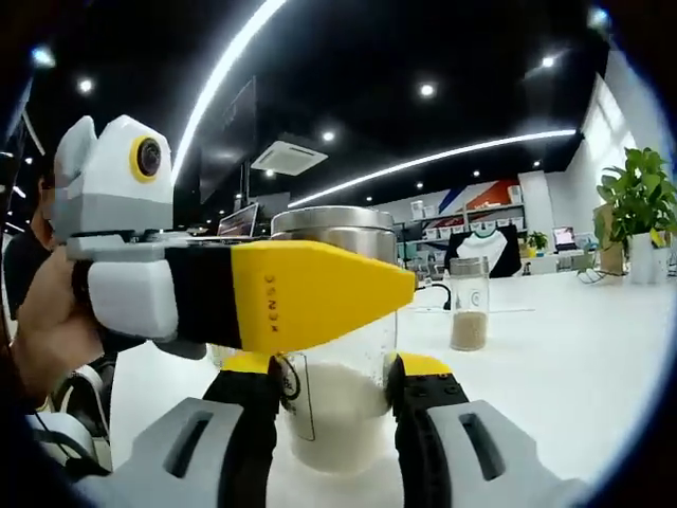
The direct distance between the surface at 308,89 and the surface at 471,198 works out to four hundred twenty-one centimetres.
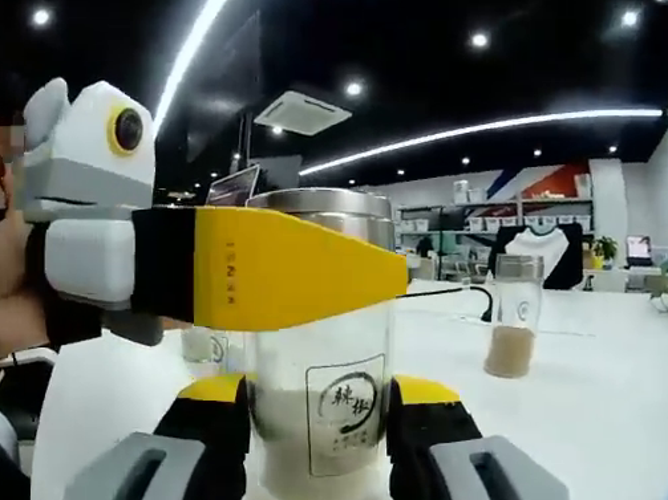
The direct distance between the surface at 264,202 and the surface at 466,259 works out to five hundred thirteen centimetres.
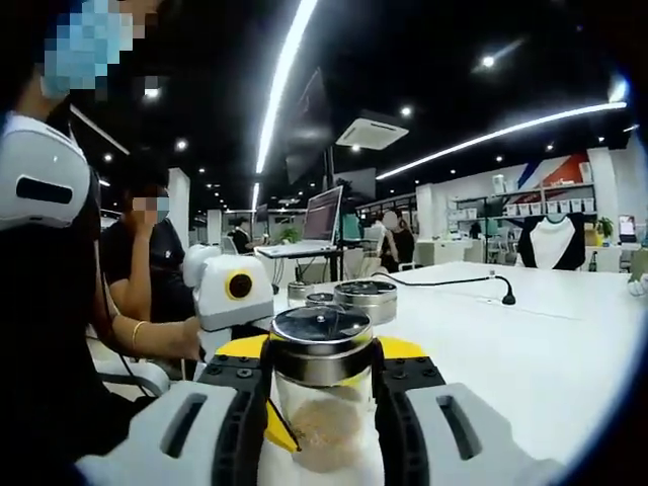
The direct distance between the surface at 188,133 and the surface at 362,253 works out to three hundred fifty centimetres.
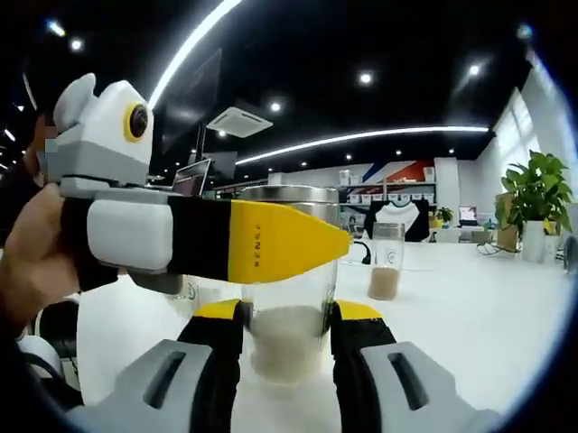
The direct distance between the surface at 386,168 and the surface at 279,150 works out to three hundred eight centimetres.
